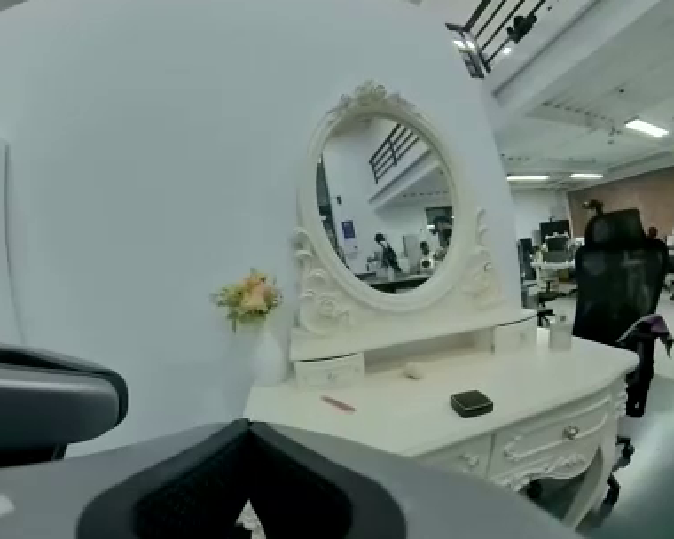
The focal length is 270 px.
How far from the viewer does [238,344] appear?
2.499 ft

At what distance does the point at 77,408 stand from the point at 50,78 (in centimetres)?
157.1

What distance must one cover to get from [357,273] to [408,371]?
31.3 centimetres

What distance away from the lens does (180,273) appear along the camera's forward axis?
73.1cm

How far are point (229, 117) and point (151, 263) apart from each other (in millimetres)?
541

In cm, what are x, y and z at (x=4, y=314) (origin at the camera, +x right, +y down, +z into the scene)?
(-129.6, 15.6, 52.4)

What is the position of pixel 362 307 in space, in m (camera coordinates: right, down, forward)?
(0.077, 0.110, 0.803)

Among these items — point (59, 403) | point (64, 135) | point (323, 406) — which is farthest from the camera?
point (64, 135)

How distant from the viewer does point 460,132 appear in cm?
88.2

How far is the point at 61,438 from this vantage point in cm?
4.9

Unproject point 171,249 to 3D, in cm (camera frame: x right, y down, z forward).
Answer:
(-50.9, -7.4, 72.6)

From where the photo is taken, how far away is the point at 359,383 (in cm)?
65.5

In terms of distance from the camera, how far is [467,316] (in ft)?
2.751

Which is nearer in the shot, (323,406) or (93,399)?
(93,399)

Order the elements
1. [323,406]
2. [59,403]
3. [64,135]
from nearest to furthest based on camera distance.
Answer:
[59,403] → [323,406] → [64,135]

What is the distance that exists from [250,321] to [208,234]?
0.316 m

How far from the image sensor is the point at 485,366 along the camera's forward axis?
670 millimetres

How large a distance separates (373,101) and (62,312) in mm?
1315

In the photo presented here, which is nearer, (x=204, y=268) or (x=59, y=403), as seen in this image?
(x=59, y=403)

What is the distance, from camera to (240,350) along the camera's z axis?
762 millimetres

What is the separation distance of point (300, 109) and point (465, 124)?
55.7 cm

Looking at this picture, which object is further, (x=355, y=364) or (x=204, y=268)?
(x=204, y=268)

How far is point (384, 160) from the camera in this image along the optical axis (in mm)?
863
